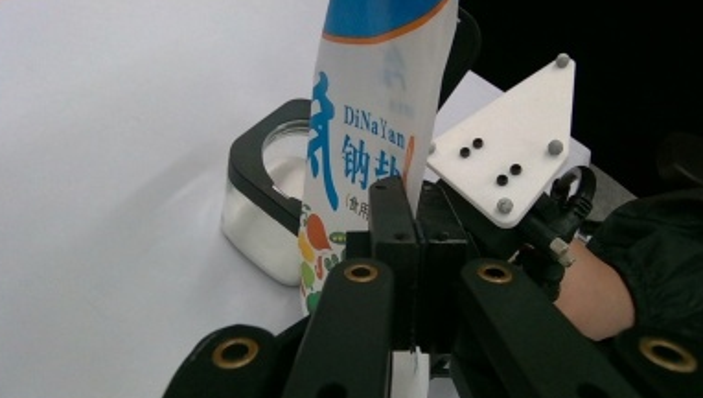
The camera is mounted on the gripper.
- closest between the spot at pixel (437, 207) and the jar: spot at pixel (437, 207)
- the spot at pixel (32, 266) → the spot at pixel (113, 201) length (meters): 0.054
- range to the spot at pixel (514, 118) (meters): 0.165
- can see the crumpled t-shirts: N
